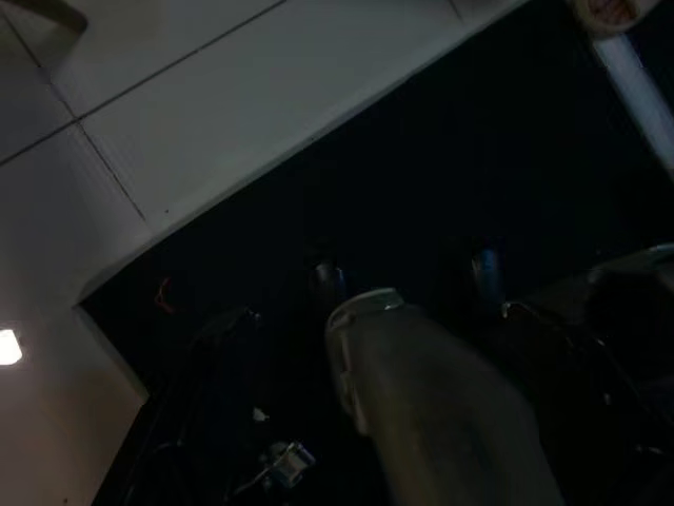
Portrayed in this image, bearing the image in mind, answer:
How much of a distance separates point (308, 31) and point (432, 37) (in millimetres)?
202

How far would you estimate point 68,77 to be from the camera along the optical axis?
628 millimetres

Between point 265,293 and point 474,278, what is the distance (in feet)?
1.048

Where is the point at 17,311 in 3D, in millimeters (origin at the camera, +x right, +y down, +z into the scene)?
(-474, 86, 618)

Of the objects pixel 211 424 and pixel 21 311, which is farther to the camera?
pixel 21 311

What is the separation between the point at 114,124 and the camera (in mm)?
639

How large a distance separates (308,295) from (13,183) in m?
0.463

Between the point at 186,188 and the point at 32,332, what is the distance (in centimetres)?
30.6

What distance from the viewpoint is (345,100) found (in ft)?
2.181

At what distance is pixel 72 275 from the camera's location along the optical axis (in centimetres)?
63.3

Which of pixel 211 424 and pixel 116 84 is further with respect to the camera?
pixel 116 84

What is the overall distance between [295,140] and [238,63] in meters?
0.146

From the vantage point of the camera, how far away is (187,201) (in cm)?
65.1

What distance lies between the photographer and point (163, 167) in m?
0.643

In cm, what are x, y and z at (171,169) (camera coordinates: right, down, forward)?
(-25.9, -12.5, 64.4)

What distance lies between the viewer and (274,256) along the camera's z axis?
25.68 inches

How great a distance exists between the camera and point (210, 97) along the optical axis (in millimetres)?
648

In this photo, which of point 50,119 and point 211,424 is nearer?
point 211,424

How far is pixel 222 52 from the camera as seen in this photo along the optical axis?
25.47 inches

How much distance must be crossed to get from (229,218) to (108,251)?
0.187 meters

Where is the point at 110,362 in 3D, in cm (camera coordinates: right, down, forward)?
(-34.3, 16.2, 62.8)
